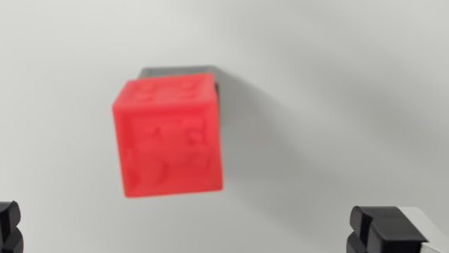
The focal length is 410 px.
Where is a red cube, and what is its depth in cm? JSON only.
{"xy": [168, 137], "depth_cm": 21.4}
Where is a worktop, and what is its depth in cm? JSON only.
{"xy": [33, 15], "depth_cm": 30.1}
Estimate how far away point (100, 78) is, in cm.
31.4
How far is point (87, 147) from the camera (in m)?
0.330
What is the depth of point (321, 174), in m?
0.334
